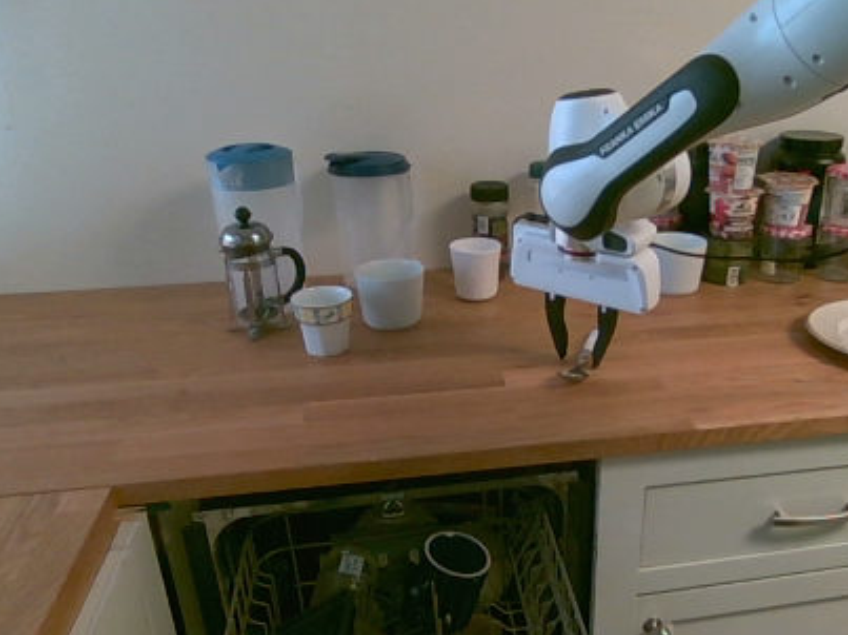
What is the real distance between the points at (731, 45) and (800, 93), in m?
0.07
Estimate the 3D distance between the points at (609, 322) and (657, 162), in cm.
30.7
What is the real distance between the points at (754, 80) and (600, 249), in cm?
31.2
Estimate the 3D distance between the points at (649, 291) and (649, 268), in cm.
2.8
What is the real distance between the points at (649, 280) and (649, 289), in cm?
1.0
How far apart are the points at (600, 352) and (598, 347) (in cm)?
0.6
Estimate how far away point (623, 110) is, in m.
0.92
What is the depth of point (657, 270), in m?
1.01
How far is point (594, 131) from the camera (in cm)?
93.3
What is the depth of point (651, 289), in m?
1.01
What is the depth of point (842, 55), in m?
0.68
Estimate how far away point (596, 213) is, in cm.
84.3
